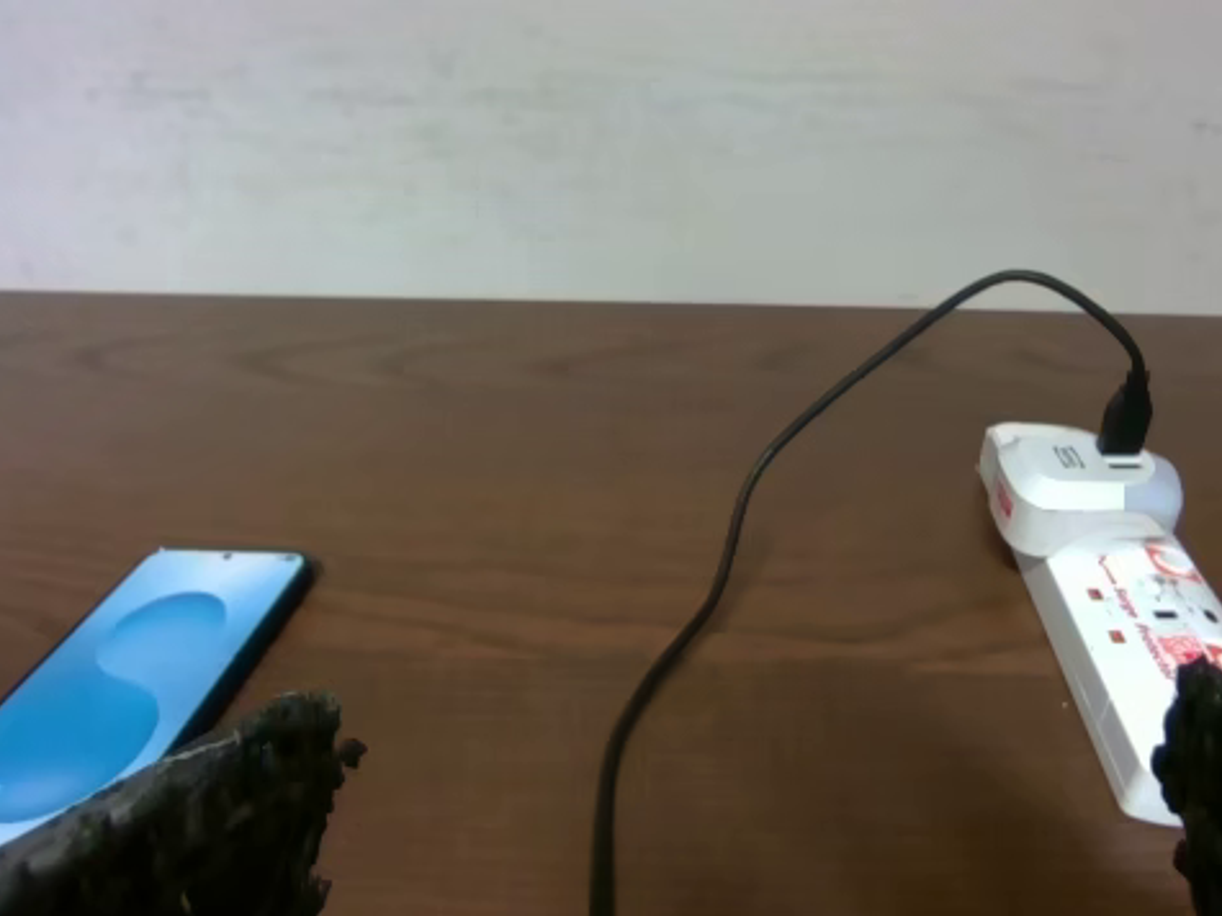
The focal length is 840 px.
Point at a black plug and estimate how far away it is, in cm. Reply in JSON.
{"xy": [1125, 425], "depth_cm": 33.3}
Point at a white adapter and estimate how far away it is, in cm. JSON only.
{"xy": [1084, 505], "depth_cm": 32.3}
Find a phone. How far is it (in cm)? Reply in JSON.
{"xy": [135, 683], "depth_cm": 29.6}
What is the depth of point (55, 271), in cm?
61.2
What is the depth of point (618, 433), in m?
0.458
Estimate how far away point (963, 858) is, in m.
0.252
